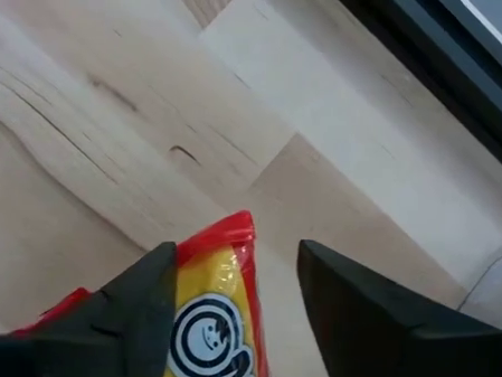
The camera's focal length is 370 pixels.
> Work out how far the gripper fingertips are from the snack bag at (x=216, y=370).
31 mm
